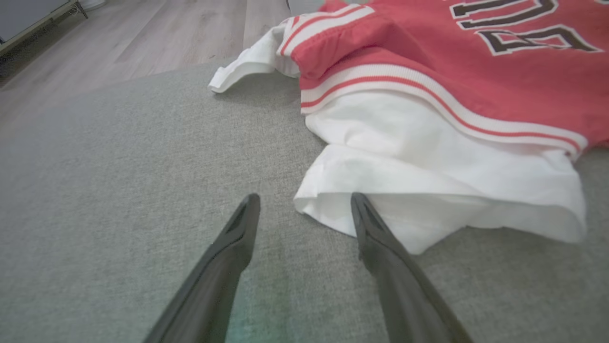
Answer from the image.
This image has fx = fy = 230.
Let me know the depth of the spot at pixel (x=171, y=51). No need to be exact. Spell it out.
one hundred twenty-one centimetres
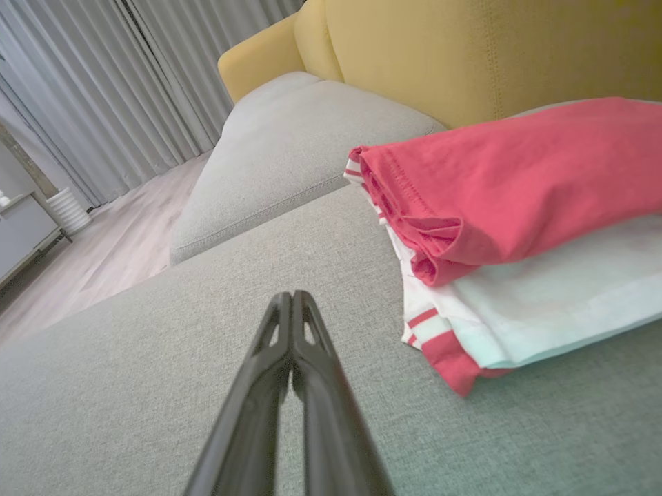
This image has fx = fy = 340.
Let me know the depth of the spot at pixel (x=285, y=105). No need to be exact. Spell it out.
one hundred fourteen centimetres
